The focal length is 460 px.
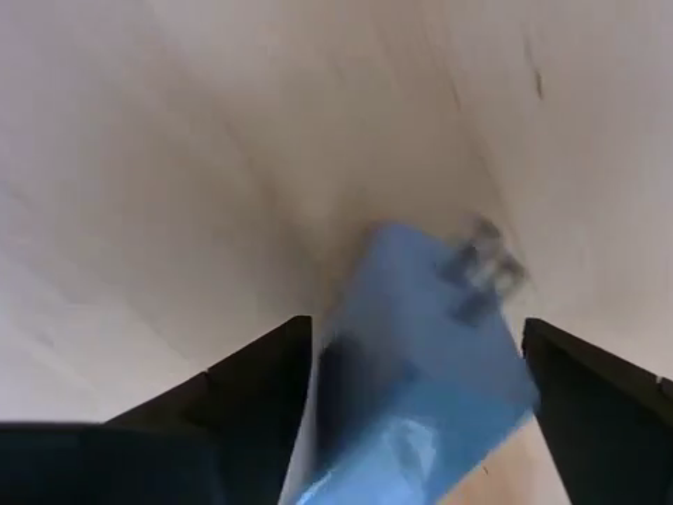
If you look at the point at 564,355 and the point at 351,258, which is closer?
the point at 564,355

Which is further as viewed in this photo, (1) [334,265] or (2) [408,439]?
(1) [334,265]

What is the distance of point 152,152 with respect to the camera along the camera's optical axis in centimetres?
10.1

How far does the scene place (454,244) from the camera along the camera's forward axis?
11.4 centimetres

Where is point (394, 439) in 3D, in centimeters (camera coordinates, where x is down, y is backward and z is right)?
(3.4, -8.1, 1.1)

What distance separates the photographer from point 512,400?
0.077 metres

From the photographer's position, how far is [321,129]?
0.098 m

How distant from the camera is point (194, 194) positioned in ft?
0.349

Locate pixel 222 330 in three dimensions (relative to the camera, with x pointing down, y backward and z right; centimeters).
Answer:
(2.1, -12.7, -3.1)

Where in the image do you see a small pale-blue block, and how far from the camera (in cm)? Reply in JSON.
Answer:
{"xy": [410, 372], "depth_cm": 7.6}

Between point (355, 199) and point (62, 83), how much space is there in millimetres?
64

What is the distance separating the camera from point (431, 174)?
4.08 inches

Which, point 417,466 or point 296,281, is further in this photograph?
point 296,281

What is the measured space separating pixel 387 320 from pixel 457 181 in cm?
3.8

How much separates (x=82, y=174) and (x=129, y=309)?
0.037 meters

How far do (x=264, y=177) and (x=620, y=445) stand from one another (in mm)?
85

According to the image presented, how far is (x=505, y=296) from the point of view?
122 millimetres

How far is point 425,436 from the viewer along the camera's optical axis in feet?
0.263
